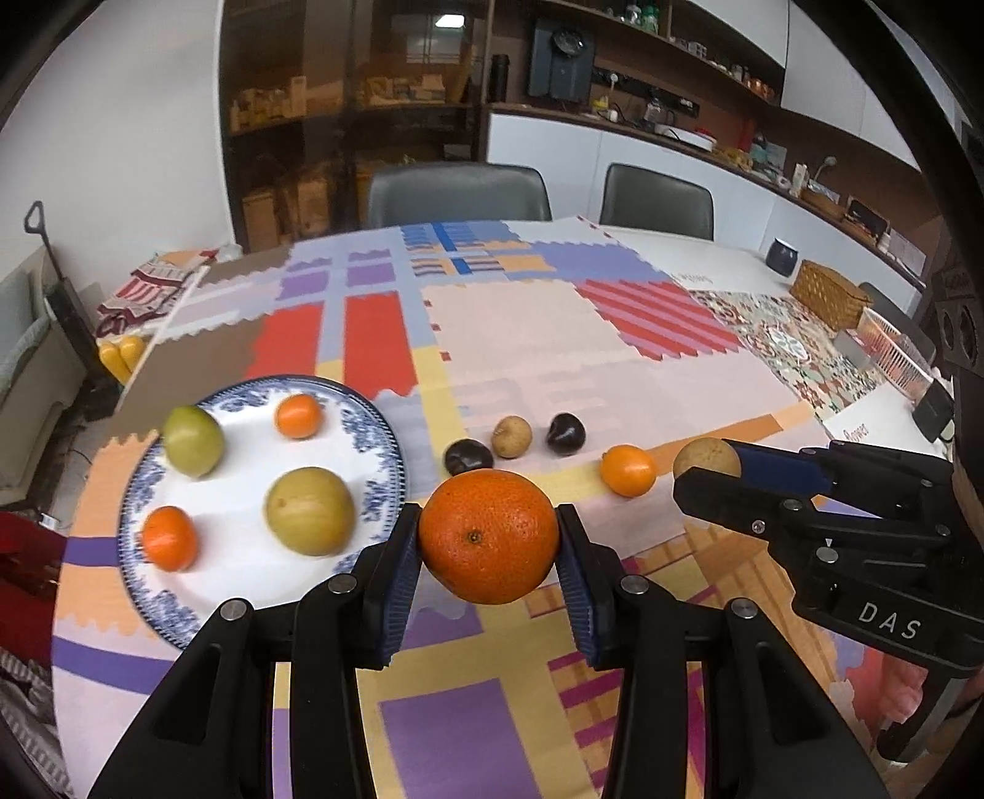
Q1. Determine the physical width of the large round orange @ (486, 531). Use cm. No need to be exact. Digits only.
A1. 4

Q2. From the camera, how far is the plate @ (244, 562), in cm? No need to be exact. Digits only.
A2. 18

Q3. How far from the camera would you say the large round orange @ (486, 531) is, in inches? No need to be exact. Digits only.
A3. 4

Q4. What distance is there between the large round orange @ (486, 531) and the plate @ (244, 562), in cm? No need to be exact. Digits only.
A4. 17

